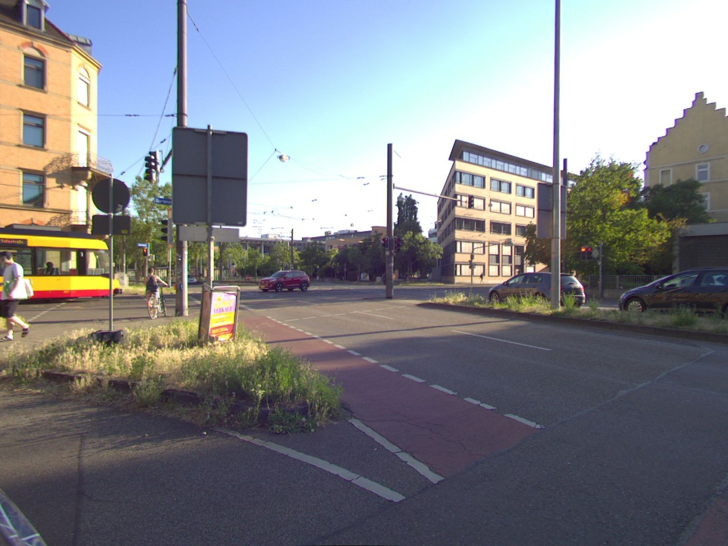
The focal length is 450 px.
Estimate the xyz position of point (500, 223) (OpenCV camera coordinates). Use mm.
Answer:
(23260, -8166, 77844)

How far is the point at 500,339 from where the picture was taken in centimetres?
927

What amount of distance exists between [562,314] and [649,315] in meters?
1.94

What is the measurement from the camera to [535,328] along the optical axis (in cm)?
1079

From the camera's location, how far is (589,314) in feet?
38.4

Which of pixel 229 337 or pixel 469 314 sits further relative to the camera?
pixel 469 314

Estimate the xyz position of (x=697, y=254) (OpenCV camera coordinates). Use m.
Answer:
(26.83, -1.46, 37.13)

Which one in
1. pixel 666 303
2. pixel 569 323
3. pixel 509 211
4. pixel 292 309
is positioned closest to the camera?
pixel 569 323

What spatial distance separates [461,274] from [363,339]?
63.2 metres

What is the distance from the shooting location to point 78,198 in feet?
95.1

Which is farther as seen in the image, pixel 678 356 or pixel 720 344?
pixel 720 344

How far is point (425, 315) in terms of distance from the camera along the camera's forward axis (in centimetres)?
1415

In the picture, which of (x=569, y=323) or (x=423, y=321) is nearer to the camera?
(x=569, y=323)

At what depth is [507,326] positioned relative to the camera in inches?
442

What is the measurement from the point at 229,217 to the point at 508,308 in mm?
9351

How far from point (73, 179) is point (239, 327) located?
1038 inches

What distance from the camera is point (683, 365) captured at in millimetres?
6651

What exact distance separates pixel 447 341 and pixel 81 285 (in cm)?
1941

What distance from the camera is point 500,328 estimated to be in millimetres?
10980

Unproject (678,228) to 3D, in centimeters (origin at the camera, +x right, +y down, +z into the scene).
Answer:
(2327, -324, 3416)

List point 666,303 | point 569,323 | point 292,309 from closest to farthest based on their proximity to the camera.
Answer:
point 569,323
point 666,303
point 292,309

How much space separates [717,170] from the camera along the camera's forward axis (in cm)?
5469

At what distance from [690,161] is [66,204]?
65955mm
